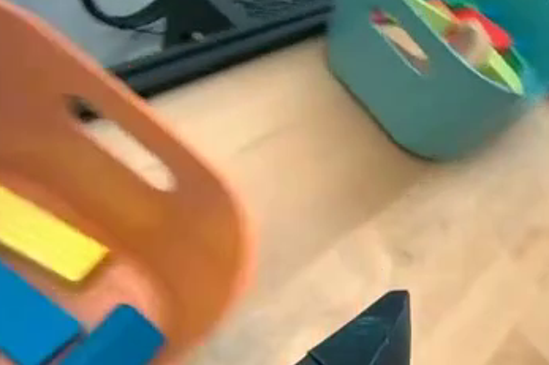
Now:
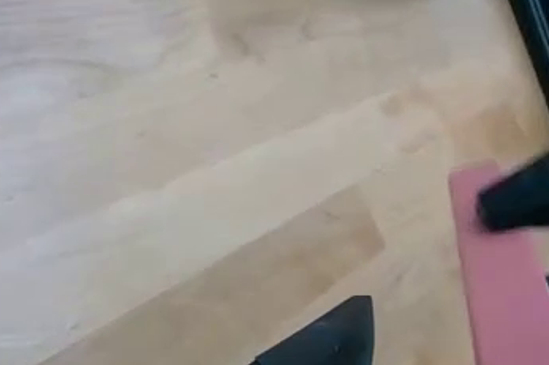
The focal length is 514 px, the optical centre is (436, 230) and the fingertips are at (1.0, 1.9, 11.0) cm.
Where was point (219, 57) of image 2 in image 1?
[397, 272]
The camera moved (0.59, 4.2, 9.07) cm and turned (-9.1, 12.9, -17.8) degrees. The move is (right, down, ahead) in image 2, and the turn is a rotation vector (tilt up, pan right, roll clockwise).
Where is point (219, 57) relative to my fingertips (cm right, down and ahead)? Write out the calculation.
Same point in image 1: (397, 272)
Lens distortion: small
Corrected for the turn = (397, 272) rotated by (9.1, -12.9, 17.8) degrees = (279, 158)
Disparity in y = 158 - 57 = 101 px
Pixels from centre = 158 - 230 = -72 px
Depth = (focal length * move down - pixels from centre * move ahead) / disparity = (514 * 4.2 - (-72) * 9.07) / 101 = (2158.8 - (-653.04)) / 101 = 2811.84 / 101 = 27.8 cm
Right of the camera: about -11.9 cm
Down from the camera: about -9.4 cm
From the fingertips = (right, down, depth) - fingertips = (-11.9, -9.4, 27.8) - (1.0, 1.9, 11.0) = (-12.9, -11.3, 16.8) cm
Between the fingers? no
